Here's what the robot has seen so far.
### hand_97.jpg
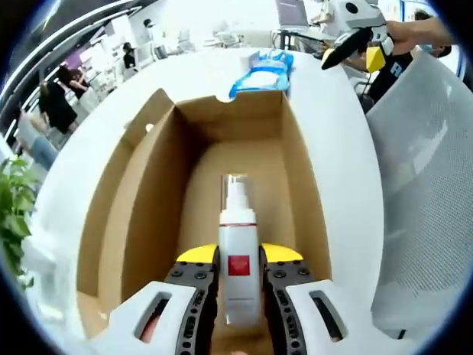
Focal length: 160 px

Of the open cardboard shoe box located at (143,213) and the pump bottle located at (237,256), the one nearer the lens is the pump bottle.
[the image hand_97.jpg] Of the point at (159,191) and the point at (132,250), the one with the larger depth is the point at (159,191).
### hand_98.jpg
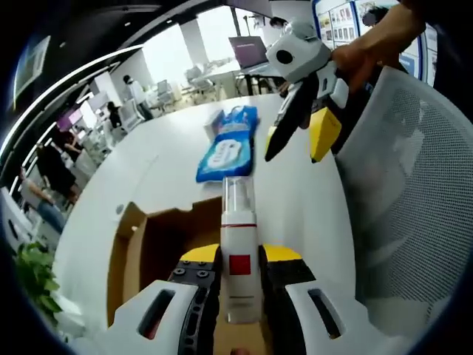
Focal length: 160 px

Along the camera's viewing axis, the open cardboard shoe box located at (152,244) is 20.1 cm out.
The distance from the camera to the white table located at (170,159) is 48.1 cm.
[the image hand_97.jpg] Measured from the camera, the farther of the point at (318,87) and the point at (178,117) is the point at (318,87).
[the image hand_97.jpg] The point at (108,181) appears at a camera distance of 21.8 cm.
